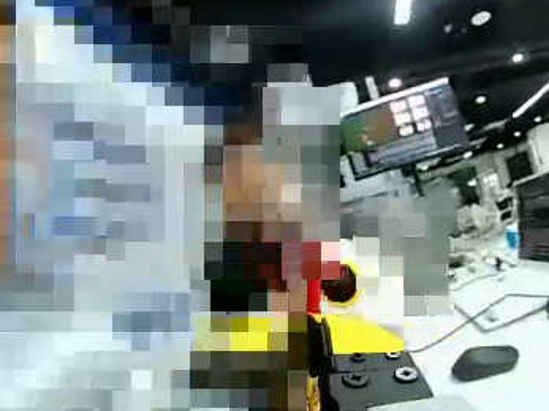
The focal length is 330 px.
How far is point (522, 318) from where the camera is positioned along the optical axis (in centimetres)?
48.3

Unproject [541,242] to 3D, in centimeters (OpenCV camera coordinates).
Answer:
(66.1, 12.4, 64.1)

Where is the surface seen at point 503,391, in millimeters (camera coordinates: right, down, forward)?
(276, 255, 304)

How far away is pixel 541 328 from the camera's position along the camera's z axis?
40.8 centimetres

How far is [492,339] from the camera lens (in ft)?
1.54

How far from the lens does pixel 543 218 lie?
0.63m

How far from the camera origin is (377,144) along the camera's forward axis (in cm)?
162.6

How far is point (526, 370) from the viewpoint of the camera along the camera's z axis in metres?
0.32

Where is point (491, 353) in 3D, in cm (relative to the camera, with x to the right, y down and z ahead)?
(32.4, 24.8, 40.6)

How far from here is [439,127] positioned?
148.3 cm

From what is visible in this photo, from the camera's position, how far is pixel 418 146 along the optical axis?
1.53 meters

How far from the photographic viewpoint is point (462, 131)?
1.44 meters
